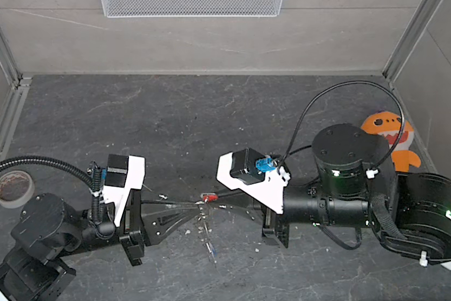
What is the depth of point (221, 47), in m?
1.187
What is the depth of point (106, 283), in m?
0.841
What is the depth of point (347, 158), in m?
0.383
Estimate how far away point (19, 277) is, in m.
0.505
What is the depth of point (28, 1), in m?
1.064
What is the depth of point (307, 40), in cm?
117.8
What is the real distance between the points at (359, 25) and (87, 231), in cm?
94.6
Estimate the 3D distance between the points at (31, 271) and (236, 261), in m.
0.494
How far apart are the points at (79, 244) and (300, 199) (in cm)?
29.2
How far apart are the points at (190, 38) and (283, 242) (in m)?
0.786
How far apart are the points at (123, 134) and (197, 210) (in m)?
0.583
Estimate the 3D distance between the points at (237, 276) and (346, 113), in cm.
57.9
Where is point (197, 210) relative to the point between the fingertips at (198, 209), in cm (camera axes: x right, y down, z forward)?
-0.2, 0.0, -0.4
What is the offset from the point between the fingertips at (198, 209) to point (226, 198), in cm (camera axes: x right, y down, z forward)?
3.5, -2.5, -4.0
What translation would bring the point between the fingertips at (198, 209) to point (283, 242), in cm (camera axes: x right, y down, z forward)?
10.1, 2.2, -6.8
